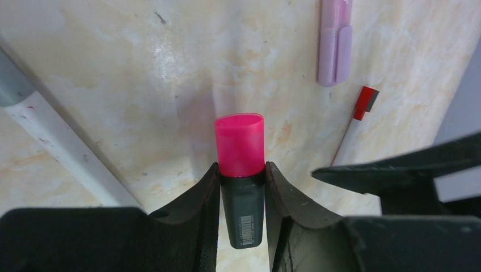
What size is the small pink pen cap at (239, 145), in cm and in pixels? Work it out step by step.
Physical size ≈ 3.4 cm
Edges: (238, 114), (240, 177)
Size in pixels = √((240 - 238)² + (177 - 114)²) = 63 px
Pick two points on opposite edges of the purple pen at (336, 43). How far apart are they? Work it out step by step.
Physical size ≈ 2.3 cm
Edges: (319, 42), (351, 44)
Size in pixels = √((351 - 319)² + (44 - 42)²) = 32 px
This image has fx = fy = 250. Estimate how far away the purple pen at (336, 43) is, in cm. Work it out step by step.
Depth = focal length · physical size / size in pixels = 250 · 2.3 / 32 = 18.0 cm
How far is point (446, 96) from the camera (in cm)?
42.2
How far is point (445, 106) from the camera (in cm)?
43.8
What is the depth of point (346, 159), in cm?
28.8
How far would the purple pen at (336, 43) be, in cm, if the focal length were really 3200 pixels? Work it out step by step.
Depth = focal length · physical size / size in pixels = 3200 · 2.3 / 32 = 230.0 cm
